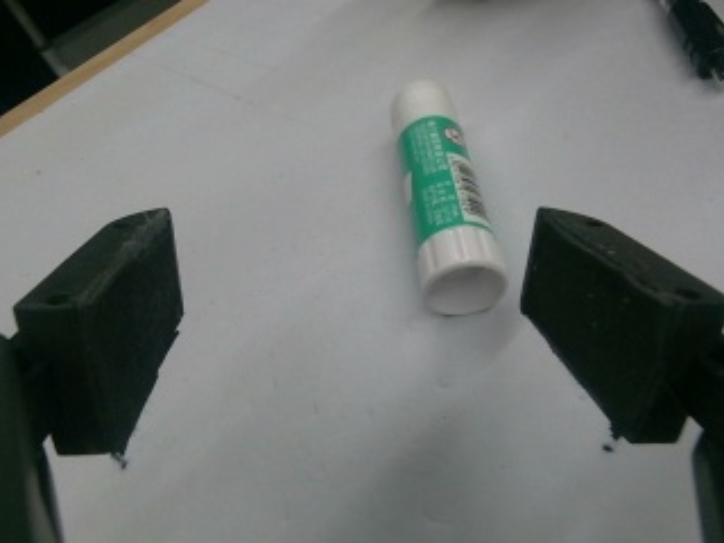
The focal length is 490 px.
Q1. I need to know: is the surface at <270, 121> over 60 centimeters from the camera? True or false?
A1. false

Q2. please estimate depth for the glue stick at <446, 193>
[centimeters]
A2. ~15.8 centimeters

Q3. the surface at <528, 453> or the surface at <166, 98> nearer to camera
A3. the surface at <528, 453>

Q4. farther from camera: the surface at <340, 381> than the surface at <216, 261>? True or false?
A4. false

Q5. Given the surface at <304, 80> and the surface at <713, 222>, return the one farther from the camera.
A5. the surface at <304, 80>

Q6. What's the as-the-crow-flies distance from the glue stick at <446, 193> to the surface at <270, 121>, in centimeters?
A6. ~13.4 centimeters

